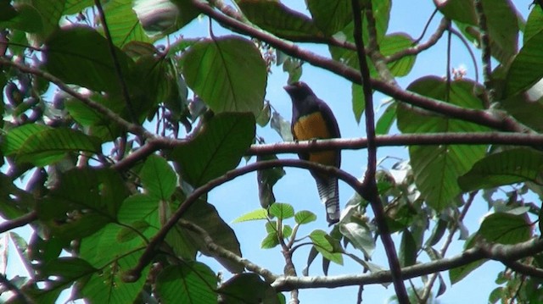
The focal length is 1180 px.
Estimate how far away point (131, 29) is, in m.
2.00
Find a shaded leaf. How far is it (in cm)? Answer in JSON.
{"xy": [215, 147], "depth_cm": 164.8}
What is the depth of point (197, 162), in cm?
165.4
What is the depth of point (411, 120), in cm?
191.1
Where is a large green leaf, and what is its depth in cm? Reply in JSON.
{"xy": [440, 157], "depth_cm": 195.1}
